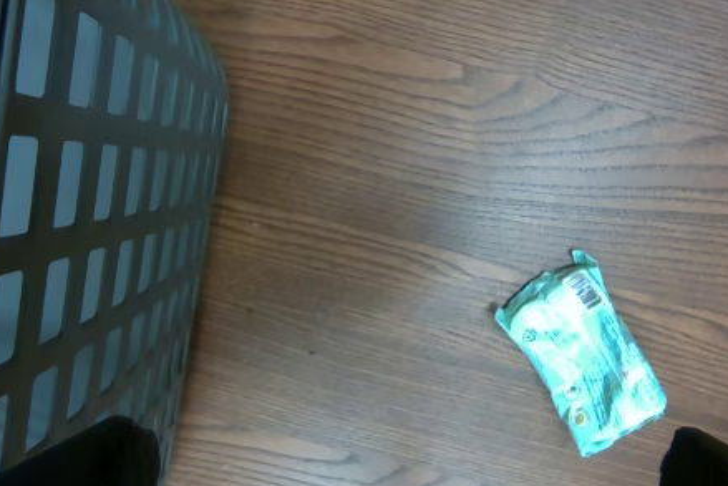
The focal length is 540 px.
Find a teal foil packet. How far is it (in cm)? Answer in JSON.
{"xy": [559, 319], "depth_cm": 35.7}
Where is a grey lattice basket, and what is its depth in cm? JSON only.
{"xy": [98, 156], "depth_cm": 17.2}
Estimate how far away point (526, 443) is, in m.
0.39
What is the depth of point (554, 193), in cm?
36.9
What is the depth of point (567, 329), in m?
0.36
